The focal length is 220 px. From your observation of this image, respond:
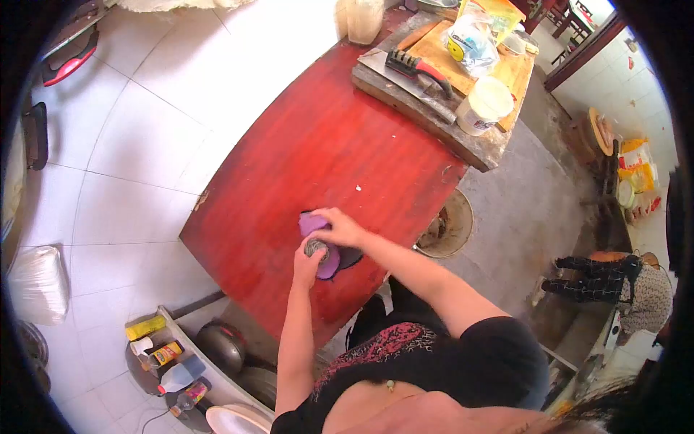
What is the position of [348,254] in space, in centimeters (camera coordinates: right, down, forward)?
(1.6, 10.3, 67.7)

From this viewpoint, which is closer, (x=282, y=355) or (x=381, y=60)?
(x=282, y=355)

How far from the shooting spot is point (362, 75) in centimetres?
52.2

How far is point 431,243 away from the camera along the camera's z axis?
127.3 cm

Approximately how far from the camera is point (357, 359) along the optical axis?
288mm

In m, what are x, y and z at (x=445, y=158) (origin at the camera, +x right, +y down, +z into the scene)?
(0.284, -0.172, 0.556)

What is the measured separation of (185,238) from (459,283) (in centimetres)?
79.5

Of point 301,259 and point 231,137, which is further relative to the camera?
point 231,137

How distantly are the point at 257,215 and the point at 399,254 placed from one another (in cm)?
40.0

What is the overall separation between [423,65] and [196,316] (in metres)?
1.496

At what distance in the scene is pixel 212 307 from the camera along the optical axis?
1144 millimetres

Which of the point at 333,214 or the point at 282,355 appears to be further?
the point at 333,214

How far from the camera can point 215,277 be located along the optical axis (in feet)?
2.020

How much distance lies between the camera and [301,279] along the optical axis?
448 millimetres

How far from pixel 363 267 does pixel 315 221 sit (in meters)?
0.170

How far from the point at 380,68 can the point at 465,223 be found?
0.855 metres

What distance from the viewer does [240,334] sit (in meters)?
1.254

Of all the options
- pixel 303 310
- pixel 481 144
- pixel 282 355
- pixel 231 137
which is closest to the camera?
pixel 282 355

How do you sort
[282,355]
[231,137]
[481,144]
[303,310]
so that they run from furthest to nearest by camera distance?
[231,137] → [481,144] → [303,310] → [282,355]

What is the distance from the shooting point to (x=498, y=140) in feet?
1.607

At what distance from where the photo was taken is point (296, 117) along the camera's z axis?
1.986ft

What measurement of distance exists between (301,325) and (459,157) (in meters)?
0.587

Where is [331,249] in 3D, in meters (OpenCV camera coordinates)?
(-0.028, 0.067, 0.518)
